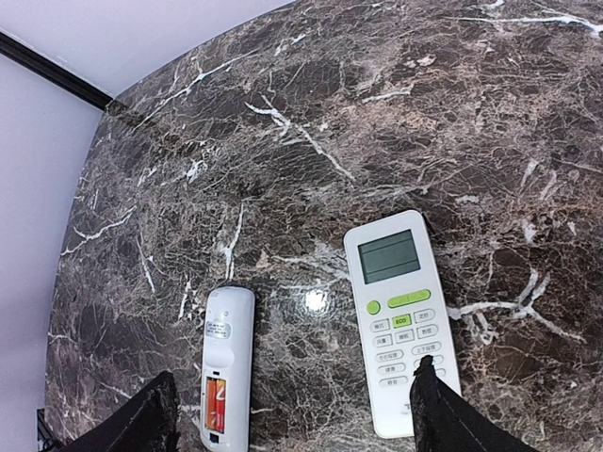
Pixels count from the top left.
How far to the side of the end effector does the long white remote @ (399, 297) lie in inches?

right: 2.5 inches

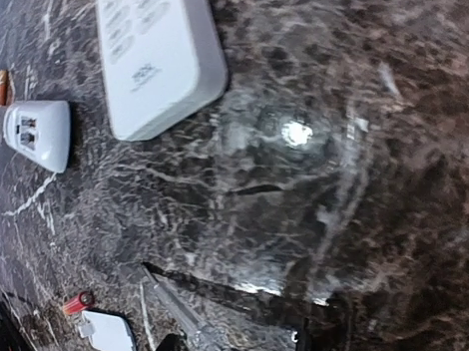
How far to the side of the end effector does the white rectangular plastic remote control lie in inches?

left: 1.0 inches

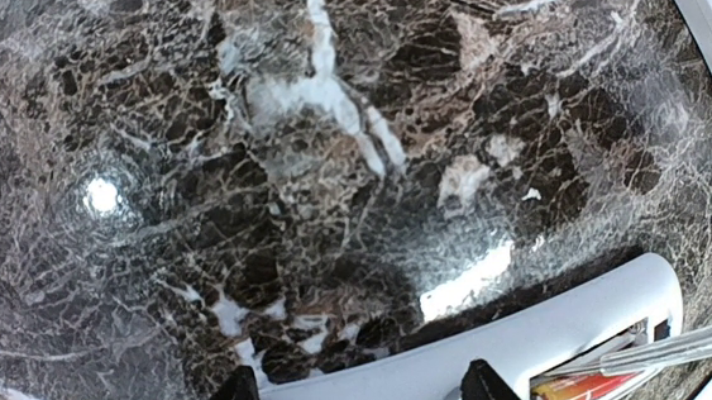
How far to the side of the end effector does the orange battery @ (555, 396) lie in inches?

right: 2.0 inches

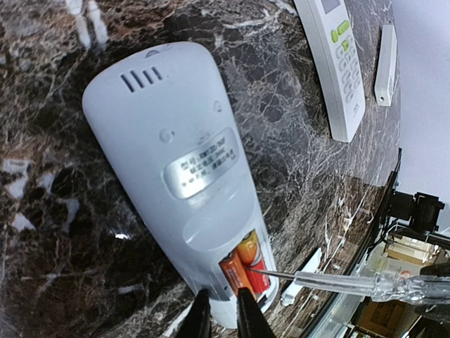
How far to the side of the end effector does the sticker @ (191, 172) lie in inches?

left: 0.4 inches

